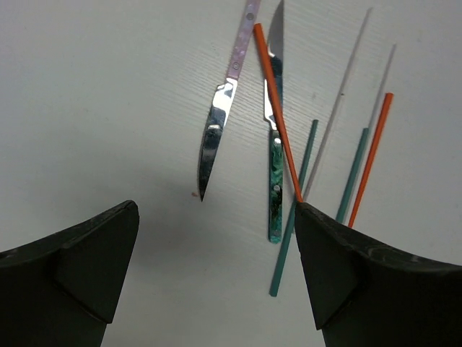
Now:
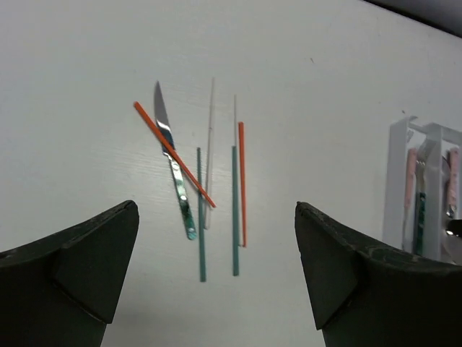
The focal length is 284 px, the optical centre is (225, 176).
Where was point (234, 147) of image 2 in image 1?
[366, 129]
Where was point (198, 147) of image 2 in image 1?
[316, 119]
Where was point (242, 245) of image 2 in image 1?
hidden
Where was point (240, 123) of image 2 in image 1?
[389, 96]
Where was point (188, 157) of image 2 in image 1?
[297, 131]
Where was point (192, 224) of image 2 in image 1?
[279, 224]
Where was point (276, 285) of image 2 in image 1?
hidden
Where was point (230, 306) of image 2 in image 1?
[297, 330]
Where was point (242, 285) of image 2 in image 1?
hidden
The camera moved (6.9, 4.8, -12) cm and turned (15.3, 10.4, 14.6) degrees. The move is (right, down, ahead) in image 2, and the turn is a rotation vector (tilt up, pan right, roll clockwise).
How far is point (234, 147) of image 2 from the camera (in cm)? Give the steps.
Match in image 1: (366, 129)
Lens distortion: small
With the camera's turn undone = (366, 129) rotated by (-15.3, -10.4, -14.6) degrees = (299, 180)
Disparity in x = 299 - 234 = 65 px
Pixels from centre = 299 - 225 = 74 px
Depth = (focal length · move right - pixels from centre · move ahead) / disparity = (284 · 6.9 - 74 · (-12)) / 65 = (1959.6 - (-888)) / 65 = 2847.6 / 65 = 43.8 cm
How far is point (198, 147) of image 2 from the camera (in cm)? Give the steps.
Match in image 1: (316, 119)
Lens distortion: small
With the camera's turn undone = (316, 119) rotated by (-15.3, -10.4, -14.6) degrees = (254, 182)
Disparity in x = 254 - 198 = 56 px
Pixels from centre = 254 - 225 = 29 px
Depth = (focal length · move right - pixels from centre · move ahead) / disparity = (284 · 6.9 - 29 · (-12)) / 56 = (1959.6 - (-348)) / 56 = 2307.6 / 56 = 41.2 cm
